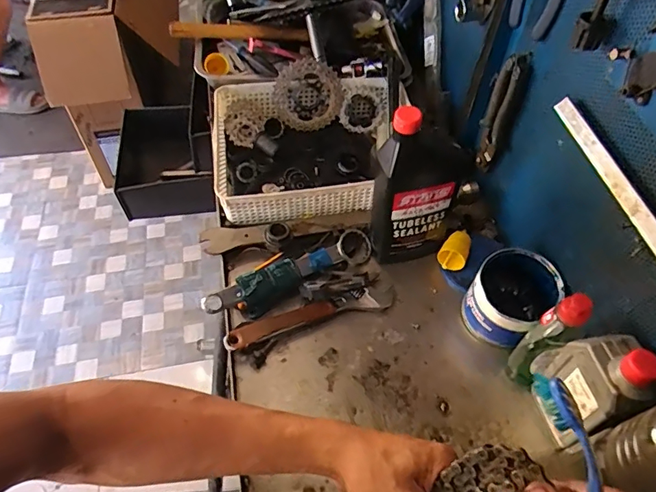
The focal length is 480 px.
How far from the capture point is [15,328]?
1603mm

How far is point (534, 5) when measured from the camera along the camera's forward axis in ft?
1.855

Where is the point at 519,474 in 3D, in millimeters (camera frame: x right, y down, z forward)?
(130, 155, 323)

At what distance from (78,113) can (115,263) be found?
53.7cm

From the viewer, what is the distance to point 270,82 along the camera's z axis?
813 millimetres

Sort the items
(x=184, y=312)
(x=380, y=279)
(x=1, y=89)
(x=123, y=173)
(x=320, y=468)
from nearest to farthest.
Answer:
1. (x=320, y=468)
2. (x=380, y=279)
3. (x=123, y=173)
4. (x=184, y=312)
5. (x=1, y=89)

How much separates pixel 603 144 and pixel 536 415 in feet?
1.078

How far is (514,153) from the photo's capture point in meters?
0.679

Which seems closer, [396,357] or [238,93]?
[396,357]

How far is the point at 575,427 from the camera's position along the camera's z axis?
29.3cm

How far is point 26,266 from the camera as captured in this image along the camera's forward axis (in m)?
1.738

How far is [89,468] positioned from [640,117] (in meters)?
0.552

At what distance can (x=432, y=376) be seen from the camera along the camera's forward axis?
619mm

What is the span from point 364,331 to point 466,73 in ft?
1.433

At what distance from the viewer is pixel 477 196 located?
77.9 cm

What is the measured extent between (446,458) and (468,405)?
24.6 cm

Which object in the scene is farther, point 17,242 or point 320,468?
point 17,242

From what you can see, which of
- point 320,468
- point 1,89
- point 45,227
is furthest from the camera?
point 1,89

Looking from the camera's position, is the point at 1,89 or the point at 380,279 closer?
the point at 380,279

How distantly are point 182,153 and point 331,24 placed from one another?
0.609 meters

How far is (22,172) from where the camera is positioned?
1.999 meters

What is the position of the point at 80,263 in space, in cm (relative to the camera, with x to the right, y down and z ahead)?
(-90.4, 6.4, 174.3)

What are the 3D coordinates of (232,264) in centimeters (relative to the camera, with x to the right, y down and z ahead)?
(-14.4, 2.8, 71.8)
